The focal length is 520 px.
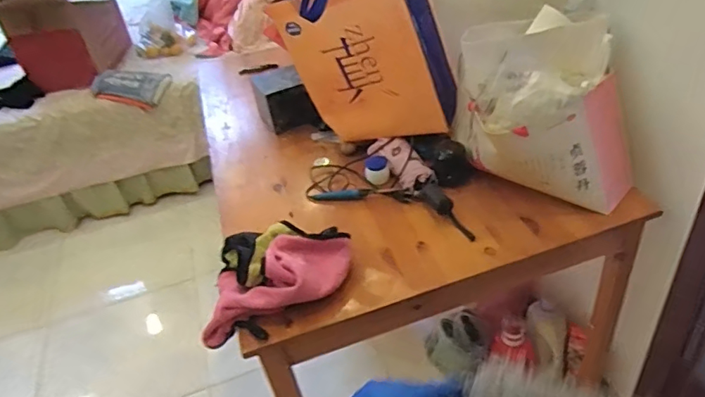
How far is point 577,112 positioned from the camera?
799mm

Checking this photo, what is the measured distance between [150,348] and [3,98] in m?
1.097

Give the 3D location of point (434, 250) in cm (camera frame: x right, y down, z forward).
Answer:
(14.0, 8.9, 87.8)

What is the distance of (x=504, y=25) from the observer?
2.925 feet

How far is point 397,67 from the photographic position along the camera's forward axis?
3.207 feet

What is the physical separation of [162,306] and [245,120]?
1.045 m

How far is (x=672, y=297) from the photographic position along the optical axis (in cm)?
95.6

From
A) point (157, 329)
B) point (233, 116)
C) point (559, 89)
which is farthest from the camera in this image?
point (157, 329)

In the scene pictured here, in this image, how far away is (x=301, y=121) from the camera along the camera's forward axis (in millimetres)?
1242

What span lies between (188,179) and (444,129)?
1574 millimetres

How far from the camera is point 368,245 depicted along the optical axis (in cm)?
90.3

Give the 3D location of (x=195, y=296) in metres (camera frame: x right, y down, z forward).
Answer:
(-0.590, 0.372, 2.036)

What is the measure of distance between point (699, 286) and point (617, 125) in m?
0.329

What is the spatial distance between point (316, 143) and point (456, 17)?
41.3 cm

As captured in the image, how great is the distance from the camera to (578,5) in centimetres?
94.4

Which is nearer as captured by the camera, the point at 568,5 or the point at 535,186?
the point at 535,186

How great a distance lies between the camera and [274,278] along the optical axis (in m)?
0.801

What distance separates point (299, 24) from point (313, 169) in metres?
0.289

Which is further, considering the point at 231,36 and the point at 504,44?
the point at 231,36

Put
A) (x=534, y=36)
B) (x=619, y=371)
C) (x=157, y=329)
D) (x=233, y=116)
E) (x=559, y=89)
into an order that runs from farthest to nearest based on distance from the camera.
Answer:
(x=157, y=329) > (x=233, y=116) > (x=619, y=371) > (x=534, y=36) > (x=559, y=89)

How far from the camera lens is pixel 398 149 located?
1043 millimetres

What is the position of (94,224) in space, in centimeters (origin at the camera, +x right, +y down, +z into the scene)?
(-106.8, 10.8, 228.3)
